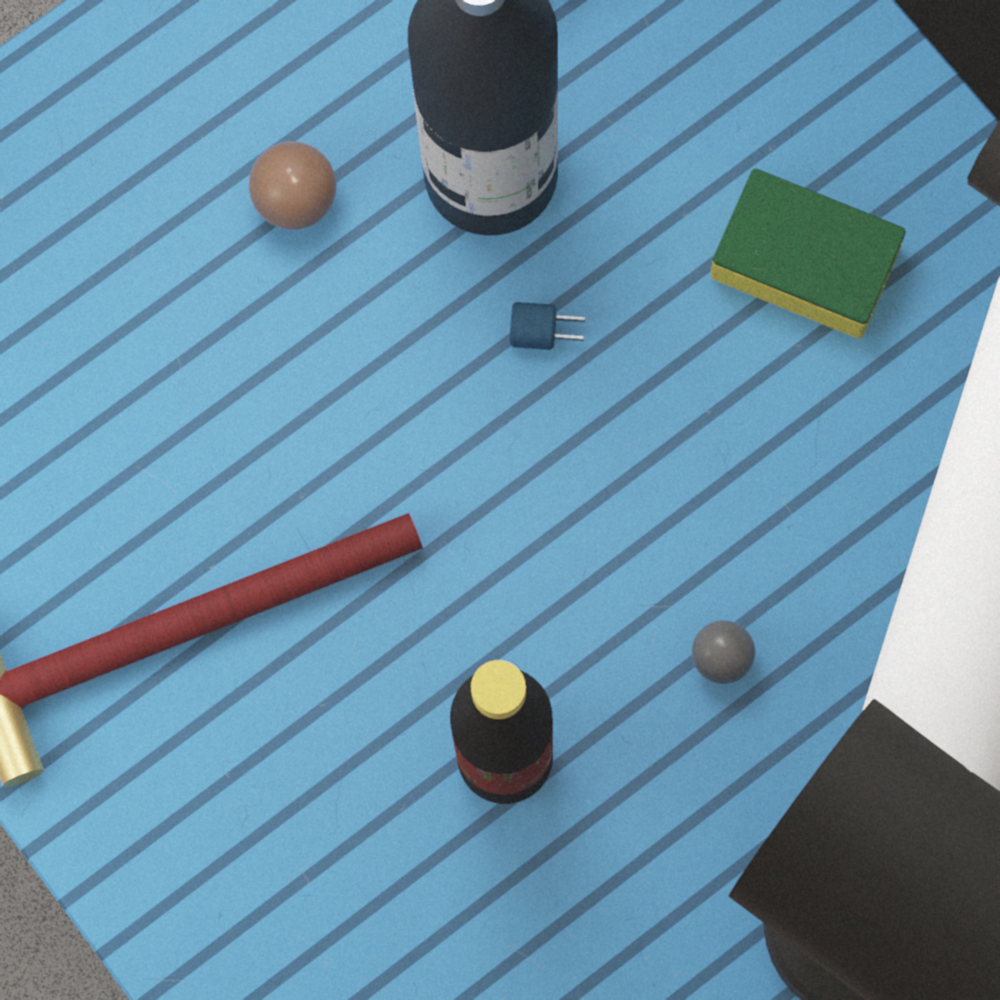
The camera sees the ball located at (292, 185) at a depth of 2.02 m.
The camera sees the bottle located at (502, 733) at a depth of 1.81 m.
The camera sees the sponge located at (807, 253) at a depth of 2.02 m.
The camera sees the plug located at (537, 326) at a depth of 2.03 m.
